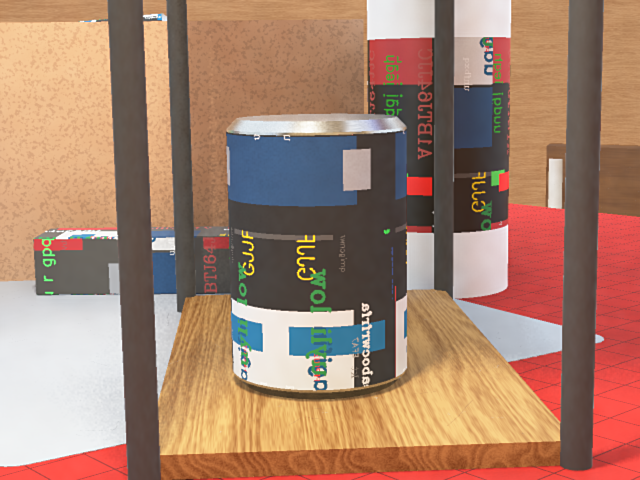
Q: The point at [23, 230] to the can at [318, 253], how far?
A: 36.9 cm.
Q: Tell me: the point at [485, 419] or the point at [524, 11], which is nearer the camera?
A: The point at [485, 419].
Q: How far is the can at [318, 253] from where the picture was taken?
A: 42.9 cm.
Q: closer to camera: the point at [191, 384] or the point at [146, 318]?
A: The point at [146, 318].
